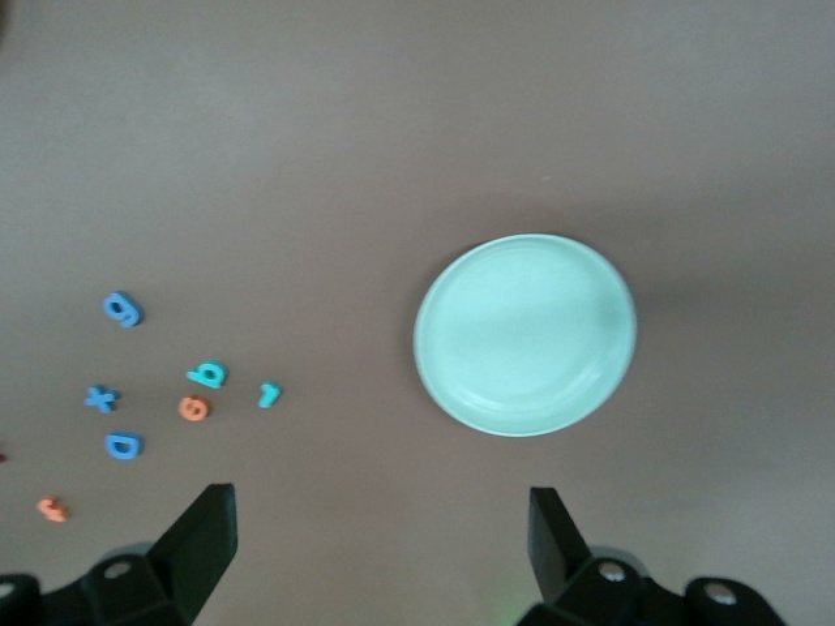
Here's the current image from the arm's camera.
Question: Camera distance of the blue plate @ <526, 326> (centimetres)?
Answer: Maybe 47.6 centimetres.

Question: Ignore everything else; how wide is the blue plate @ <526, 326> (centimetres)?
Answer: Best guess: 20.1 centimetres.

